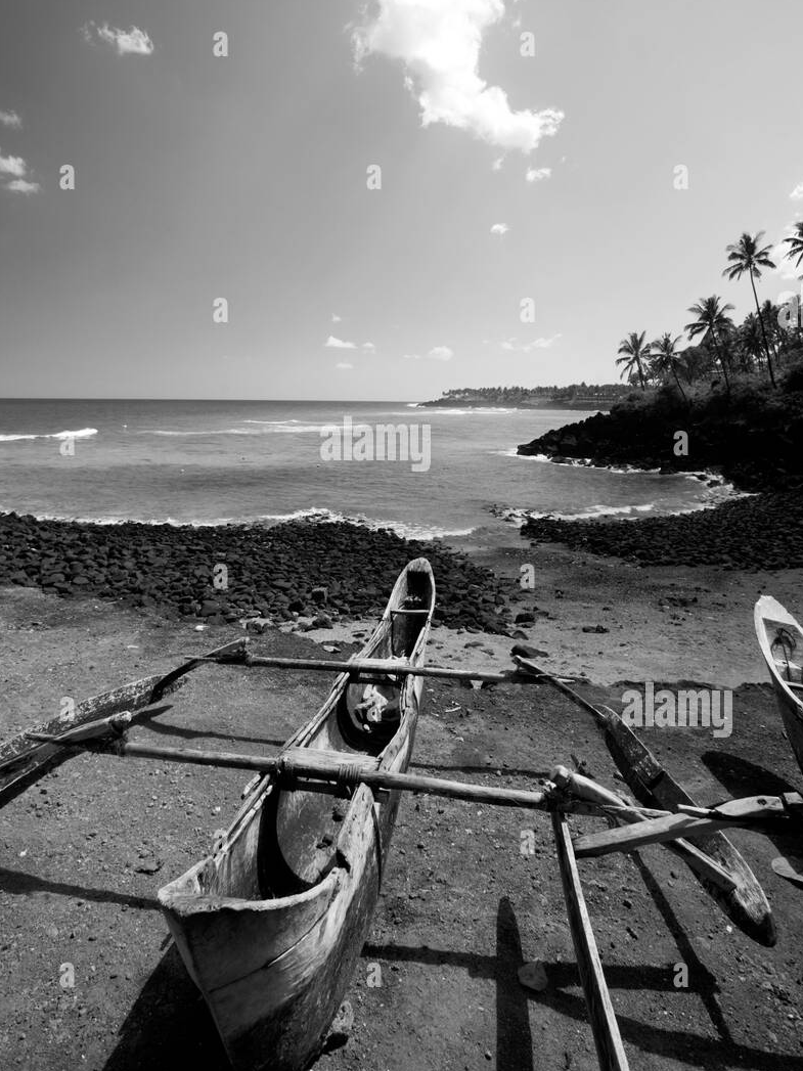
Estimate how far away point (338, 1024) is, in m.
3.791
